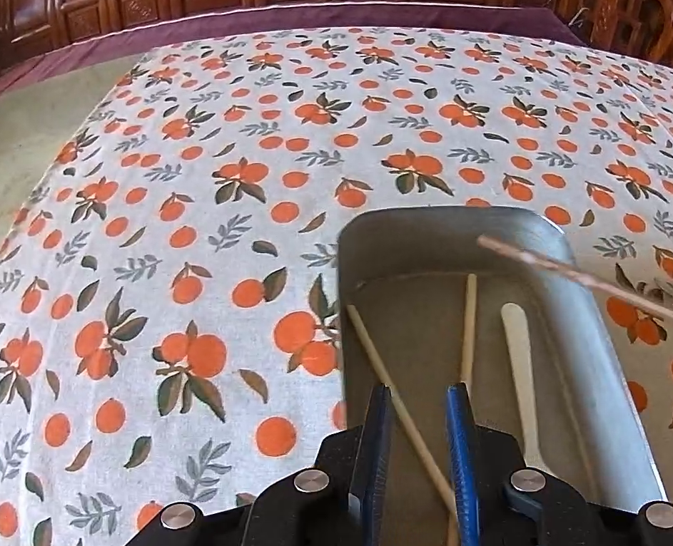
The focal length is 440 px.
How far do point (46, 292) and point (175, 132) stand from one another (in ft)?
0.665

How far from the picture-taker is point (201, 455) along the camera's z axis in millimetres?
205

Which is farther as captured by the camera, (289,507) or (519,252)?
(519,252)

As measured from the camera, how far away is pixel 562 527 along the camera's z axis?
58 mm

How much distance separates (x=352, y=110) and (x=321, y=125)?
0.039m

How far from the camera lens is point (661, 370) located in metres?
0.210

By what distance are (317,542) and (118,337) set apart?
230mm

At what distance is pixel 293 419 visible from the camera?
21.5cm

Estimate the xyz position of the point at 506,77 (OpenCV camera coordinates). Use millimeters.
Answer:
(194, -239, 460)

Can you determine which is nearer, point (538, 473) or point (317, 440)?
point (538, 473)

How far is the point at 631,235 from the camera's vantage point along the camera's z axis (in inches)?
11.18

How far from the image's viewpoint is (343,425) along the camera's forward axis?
21.0cm

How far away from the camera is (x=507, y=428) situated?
201 mm

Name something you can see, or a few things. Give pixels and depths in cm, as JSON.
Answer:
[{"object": "metal tray", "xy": [591, 317], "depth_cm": 18.2}]

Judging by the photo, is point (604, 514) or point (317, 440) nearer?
point (604, 514)

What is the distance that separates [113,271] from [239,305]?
10.9 centimetres

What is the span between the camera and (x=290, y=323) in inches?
9.98

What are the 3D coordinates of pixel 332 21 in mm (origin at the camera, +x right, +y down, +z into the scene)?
(-33, -596, 923)
